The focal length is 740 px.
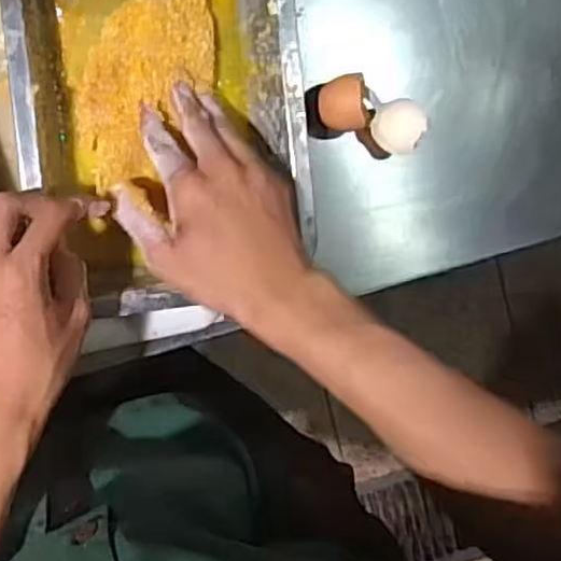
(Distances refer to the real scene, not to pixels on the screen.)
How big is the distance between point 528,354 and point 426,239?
1084 mm

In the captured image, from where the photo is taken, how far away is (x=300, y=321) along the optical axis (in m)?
0.42

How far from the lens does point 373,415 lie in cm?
41.4

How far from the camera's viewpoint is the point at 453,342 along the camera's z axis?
1.55 m

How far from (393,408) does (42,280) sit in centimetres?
20.2

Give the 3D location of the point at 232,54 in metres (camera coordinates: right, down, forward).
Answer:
(-0.037, -0.165, 0.526)

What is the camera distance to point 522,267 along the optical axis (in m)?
1.60

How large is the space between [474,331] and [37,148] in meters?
1.25

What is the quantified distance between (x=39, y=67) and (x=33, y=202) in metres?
0.11

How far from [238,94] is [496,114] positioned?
0.697ft

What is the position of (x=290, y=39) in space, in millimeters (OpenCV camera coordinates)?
(4, -163, 494)

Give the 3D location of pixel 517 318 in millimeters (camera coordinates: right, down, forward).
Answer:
(460, 69, 1622)

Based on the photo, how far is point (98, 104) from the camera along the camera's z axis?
48.7cm

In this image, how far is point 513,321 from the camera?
63.87 inches

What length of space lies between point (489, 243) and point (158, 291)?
0.938 ft

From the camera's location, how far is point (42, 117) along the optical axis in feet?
1.52

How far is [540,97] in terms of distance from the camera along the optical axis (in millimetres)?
618

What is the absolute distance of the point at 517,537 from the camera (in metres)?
0.39
